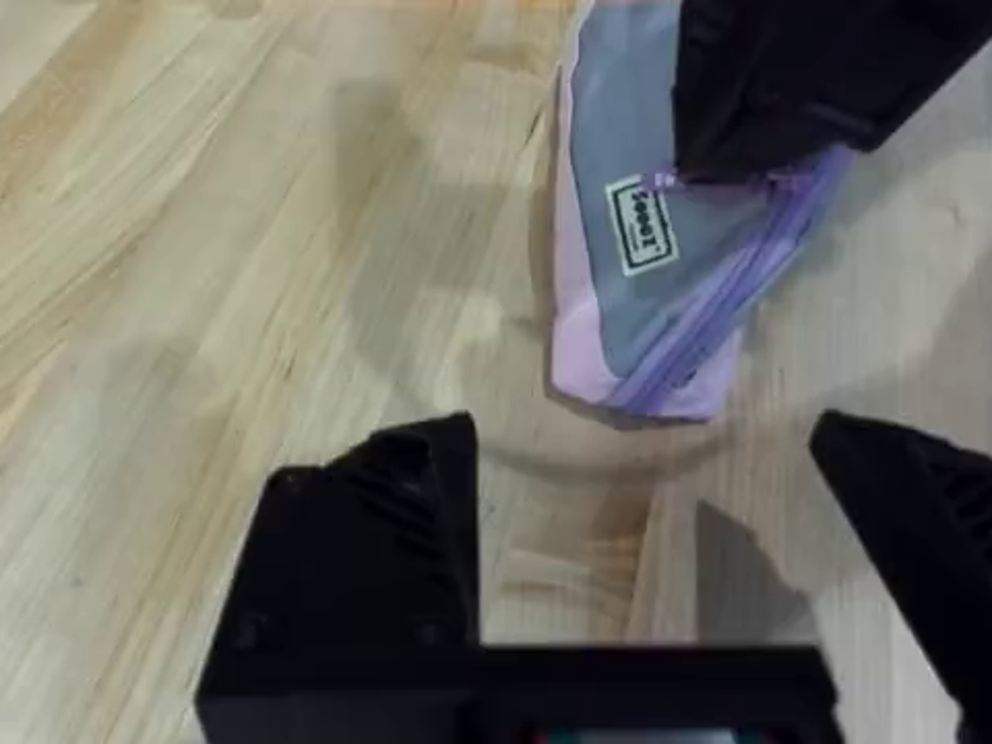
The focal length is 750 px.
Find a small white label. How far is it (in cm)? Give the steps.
Location: (639, 215)
Endpoints: (615, 230), (669, 216)
Span in the image = sqrt((669 - 615)**2 + (230 - 216)**2) = 56 px
Real span ~ 2.0 cm
Distance = focal length * real span / span in the image = 750 * 2.0 / 56 = 26.8 cm
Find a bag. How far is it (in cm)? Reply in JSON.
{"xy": [672, 249], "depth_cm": 26.3}
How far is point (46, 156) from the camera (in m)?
0.33
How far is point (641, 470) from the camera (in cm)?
28.5
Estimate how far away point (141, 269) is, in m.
0.31
